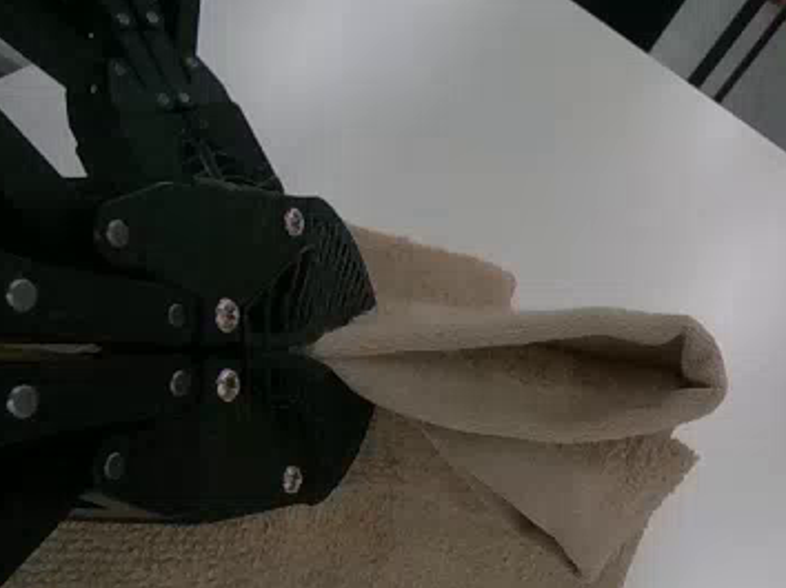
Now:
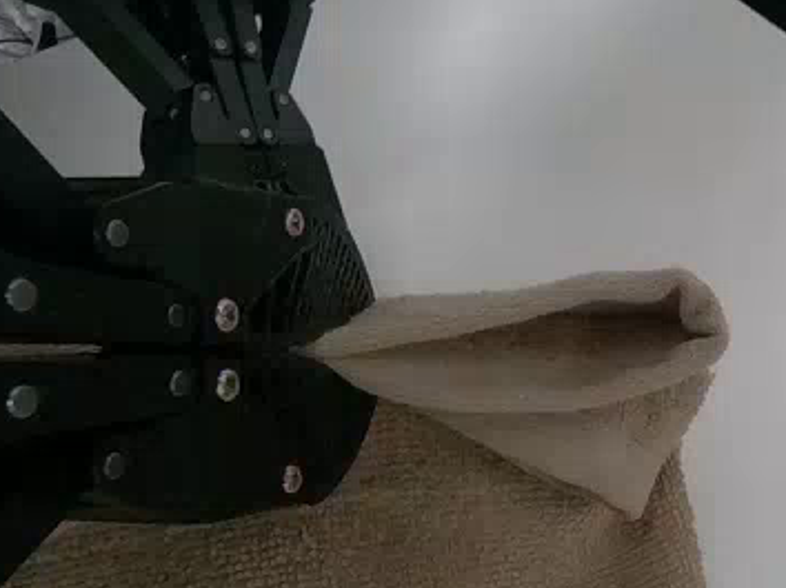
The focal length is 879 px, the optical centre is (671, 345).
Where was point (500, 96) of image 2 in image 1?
[406, 112]
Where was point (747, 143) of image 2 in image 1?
[618, 151]
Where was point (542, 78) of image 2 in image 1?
[440, 96]
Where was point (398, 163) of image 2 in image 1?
[328, 172]
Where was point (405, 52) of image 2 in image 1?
[320, 73]
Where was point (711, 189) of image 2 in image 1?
[591, 192]
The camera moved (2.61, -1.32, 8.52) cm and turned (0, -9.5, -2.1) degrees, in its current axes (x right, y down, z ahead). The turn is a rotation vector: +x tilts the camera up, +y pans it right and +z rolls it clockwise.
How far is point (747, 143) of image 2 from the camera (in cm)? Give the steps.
Match in image 1: (618, 151)
Lens distortion: small
With the camera's turn undone = (618, 151) rotated by (0, 9.5, 2.1) degrees = (771, 151)
Shift in x = 771 - 747 = 24 px
Pixels from centre = 771 - 671 = 100 px
Depth = (focal length × move right - pixels from centre × move ahead) / shift = (879 × 2.61 - 100 × 8.52) / 24 = (2294.19 - 852) / 24 = 1442.19 / 24 = 60.1 cm
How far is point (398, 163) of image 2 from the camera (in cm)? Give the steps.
Match in image 1: (328, 172)
Lens distortion: small
With the camera's turn undone = (328, 172) rotated by (0, 9.5, 2.1) degrees = (493, 171)
Shift in x = 493 - 398 = 95 px
Pixels from centre = 493 - 671 = -178 px
Depth = (focal length × move right - pixels from centre × move ahead) / shift = (879 × 2.61 - (-178) × 8.52) / 95 = (2294.19 - (-1516.56)) / 95 = 3810.75 / 95 = 40.1 cm
